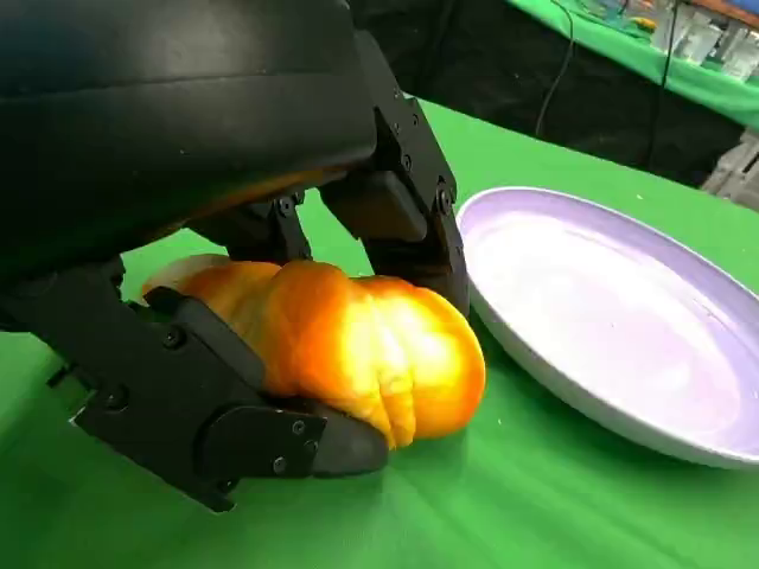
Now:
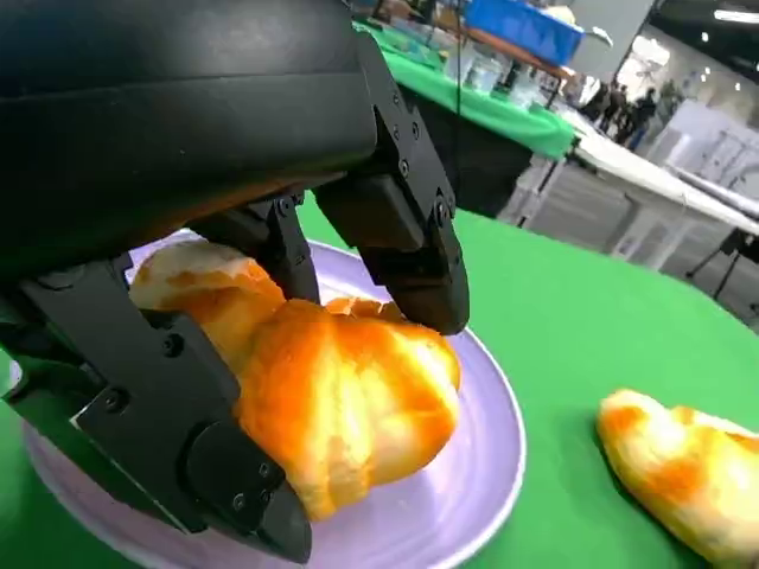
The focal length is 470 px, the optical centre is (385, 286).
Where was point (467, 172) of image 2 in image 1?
[662, 149]
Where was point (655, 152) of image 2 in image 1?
out of view
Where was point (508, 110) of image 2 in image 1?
[721, 82]
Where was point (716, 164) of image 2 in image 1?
out of view
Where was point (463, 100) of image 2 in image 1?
[670, 71]
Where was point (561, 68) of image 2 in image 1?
out of view
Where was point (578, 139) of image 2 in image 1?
out of view
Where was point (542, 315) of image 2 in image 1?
out of view
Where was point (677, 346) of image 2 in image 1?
out of view
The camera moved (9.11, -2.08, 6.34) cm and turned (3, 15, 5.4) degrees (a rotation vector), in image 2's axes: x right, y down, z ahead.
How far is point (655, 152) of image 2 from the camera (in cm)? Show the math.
Match in image 1: out of view, so can't triangulate
Depth ≈ 532.7 cm
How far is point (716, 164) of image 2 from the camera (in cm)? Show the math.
Match in image 1: out of view, so can't triangulate
Depth ≈ 530.1 cm
